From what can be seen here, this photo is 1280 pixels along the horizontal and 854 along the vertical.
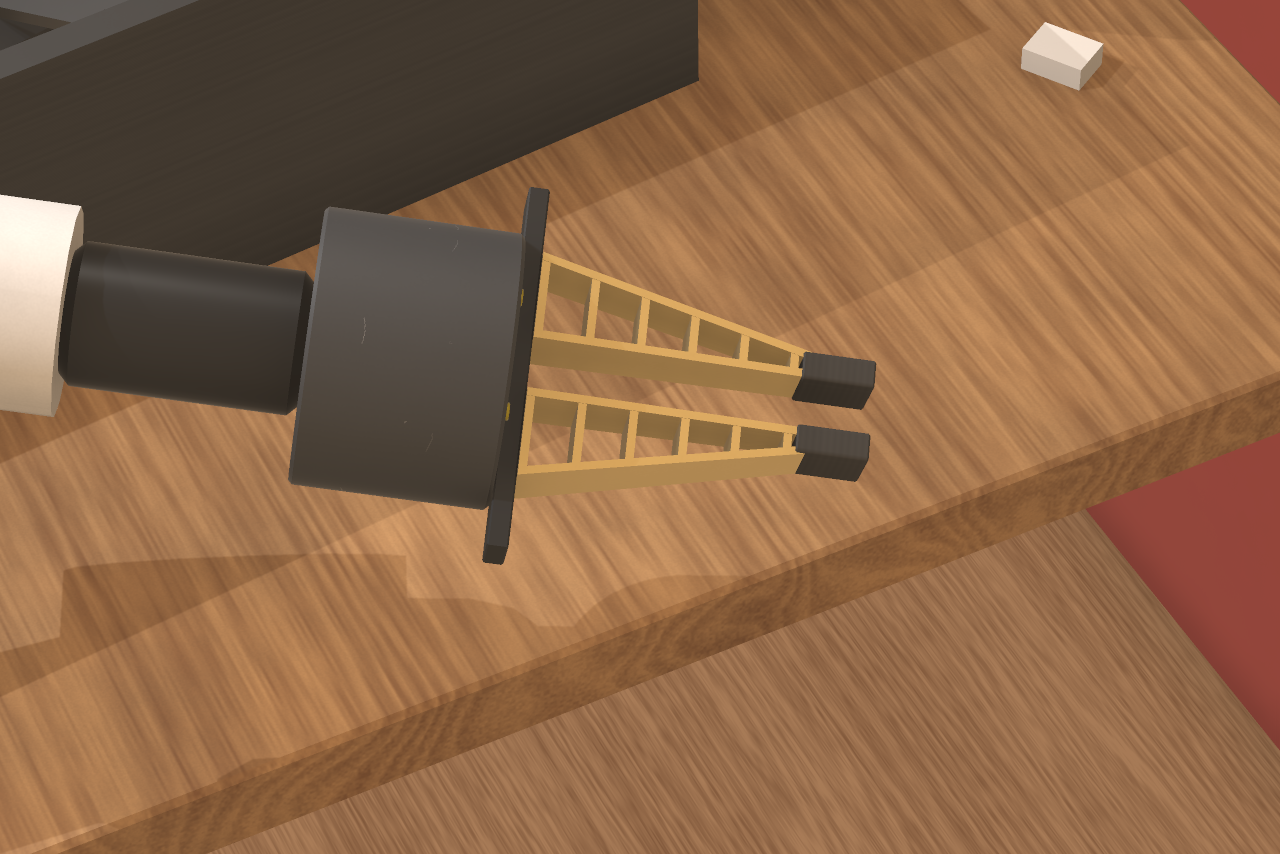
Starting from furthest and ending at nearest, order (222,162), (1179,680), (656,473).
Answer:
(1179,680) > (222,162) > (656,473)

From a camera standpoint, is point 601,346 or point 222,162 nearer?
point 601,346

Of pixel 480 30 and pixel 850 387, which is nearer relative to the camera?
pixel 850 387

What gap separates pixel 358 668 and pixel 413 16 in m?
0.228

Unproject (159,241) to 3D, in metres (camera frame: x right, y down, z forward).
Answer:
(-0.158, -0.061, 1.196)

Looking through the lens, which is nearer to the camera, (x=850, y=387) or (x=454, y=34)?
(x=850, y=387)

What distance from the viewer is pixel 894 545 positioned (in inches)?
45.19

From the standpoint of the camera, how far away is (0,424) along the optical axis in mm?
1180

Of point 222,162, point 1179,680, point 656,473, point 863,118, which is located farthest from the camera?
point 1179,680

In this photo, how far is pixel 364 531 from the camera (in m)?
1.144

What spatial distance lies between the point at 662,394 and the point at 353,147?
13.7 cm

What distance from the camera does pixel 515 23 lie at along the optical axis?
4.018ft

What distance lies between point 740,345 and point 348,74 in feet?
0.777

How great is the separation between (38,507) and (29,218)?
0.188 meters

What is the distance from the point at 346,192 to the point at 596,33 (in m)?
0.103

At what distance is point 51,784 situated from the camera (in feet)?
3.527

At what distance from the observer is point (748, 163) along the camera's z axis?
126.2 centimetres

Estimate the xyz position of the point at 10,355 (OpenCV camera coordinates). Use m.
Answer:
(-0.170, -0.019, 0.979)

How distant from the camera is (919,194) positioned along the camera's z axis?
1249 millimetres

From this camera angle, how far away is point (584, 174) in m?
1.260

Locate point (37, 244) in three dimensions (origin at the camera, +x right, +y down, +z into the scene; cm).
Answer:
(-16.2, -4.9, 98.0)

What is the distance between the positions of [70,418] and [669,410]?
26.0 cm

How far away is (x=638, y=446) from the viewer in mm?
1167
